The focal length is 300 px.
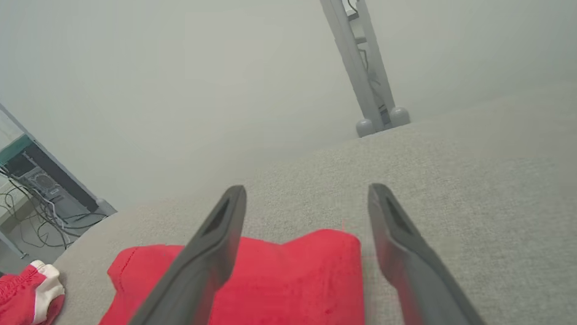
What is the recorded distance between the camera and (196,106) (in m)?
0.767

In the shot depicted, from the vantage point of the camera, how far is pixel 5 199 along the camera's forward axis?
2.185 m

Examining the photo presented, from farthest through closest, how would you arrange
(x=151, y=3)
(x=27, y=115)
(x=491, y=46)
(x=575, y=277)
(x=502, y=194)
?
(x=27, y=115)
(x=151, y=3)
(x=491, y=46)
(x=502, y=194)
(x=575, y=277)

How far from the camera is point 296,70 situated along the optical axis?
651 mm

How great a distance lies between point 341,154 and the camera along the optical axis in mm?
380

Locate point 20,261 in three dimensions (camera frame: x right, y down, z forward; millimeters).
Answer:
(-1516, 562, 1795)

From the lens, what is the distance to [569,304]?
6.00 inches

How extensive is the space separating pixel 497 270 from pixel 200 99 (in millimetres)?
697

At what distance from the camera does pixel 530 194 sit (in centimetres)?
21.2

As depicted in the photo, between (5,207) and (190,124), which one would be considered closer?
(190,124)

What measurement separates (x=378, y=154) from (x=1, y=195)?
2.786m

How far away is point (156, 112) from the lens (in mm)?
809

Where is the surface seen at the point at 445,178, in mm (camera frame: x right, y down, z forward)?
(137, 14, 263)

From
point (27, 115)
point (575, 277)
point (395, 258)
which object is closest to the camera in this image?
point (395, 258)

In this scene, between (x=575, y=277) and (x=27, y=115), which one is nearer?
(x=575, y=277)

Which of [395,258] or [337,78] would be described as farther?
[337,78]

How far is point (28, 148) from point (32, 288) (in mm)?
1453

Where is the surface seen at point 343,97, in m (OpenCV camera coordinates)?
(0.124, -0.142, 0.666)

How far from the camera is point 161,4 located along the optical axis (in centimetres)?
62.5

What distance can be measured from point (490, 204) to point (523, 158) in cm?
6.0

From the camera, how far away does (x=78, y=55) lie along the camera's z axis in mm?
748

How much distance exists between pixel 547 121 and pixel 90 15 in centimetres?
84.5

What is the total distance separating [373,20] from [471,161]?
0.399m
